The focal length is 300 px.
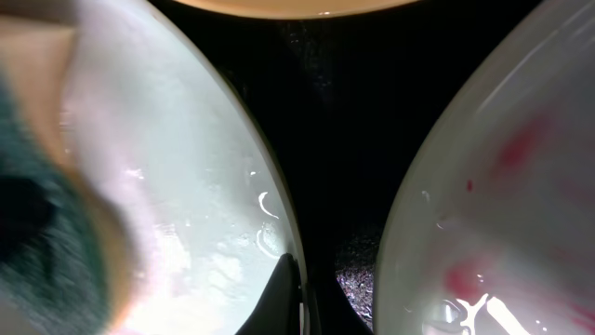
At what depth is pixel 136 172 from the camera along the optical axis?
115 mm

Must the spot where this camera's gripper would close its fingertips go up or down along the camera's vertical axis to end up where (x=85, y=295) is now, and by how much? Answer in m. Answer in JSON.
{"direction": "down", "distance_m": 0.025}

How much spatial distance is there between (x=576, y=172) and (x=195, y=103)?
101 millimetres

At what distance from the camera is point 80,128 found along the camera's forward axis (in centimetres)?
11.5

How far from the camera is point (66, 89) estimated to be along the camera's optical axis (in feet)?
0.36

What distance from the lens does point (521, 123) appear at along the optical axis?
71 mm

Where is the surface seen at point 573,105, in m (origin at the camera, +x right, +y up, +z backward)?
(0.061, 0.013, -0.066)

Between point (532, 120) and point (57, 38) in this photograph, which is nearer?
point (532, 120)

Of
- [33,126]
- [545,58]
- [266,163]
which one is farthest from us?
[33,126]

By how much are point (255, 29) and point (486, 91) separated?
61mm

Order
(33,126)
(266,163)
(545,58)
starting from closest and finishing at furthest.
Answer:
(545,58) < (266,163) < (33,126)

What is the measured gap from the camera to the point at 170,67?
0.09 meters

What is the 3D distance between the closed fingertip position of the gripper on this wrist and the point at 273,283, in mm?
23

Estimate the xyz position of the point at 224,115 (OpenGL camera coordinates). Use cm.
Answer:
(-2.1, 1.5, -9.2)

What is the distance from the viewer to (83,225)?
128 millimetres

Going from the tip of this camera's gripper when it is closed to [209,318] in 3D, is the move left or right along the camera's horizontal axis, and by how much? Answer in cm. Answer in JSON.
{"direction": "left", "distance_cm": 3.3}

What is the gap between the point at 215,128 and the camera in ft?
0.31

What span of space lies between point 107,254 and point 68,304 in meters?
0.04

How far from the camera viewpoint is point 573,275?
0.08 metres

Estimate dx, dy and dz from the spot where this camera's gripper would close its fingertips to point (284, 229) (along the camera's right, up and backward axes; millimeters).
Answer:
(-3, 15, -2)

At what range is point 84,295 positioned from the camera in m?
0.14

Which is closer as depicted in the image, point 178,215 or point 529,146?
point 529,146

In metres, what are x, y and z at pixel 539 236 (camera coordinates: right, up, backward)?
(0.062, -0.018, -0.076)

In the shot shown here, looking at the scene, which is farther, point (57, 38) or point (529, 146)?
point (57, 38)

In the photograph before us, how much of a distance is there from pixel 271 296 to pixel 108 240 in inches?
3.81

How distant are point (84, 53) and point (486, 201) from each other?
5.30 inches
